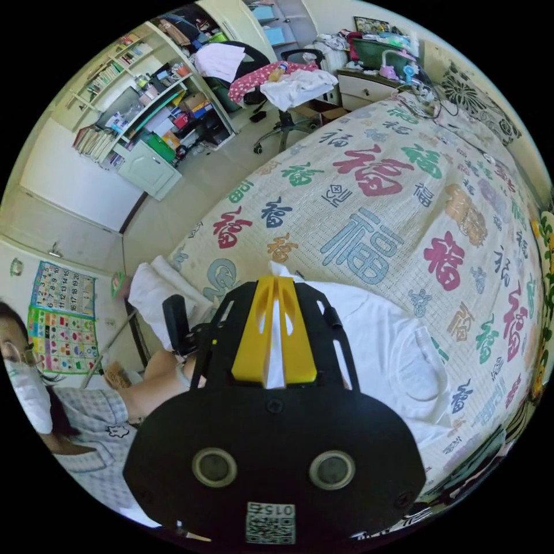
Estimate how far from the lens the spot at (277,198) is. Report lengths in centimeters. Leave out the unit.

34.7

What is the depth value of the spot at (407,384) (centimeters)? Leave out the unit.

19.5

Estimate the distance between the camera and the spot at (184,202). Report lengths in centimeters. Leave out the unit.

113.9

